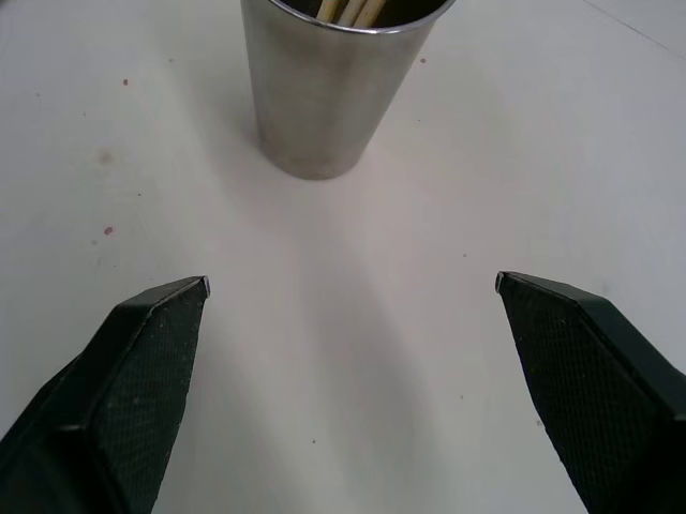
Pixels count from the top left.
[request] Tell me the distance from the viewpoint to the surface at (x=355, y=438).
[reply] 16.2 centimeters
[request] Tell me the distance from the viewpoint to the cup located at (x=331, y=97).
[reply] 14.6 centimeters
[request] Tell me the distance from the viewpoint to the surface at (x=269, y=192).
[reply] 19.4 centimeters
